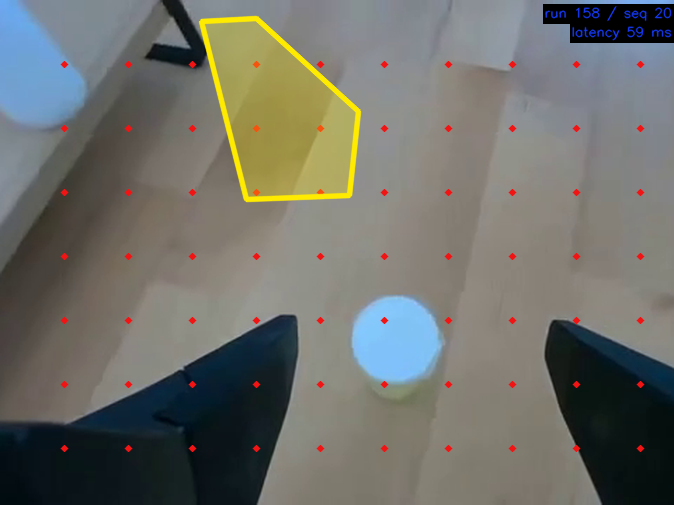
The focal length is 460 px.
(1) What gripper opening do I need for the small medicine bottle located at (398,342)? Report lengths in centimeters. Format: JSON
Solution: {"result_cm": 2.6}
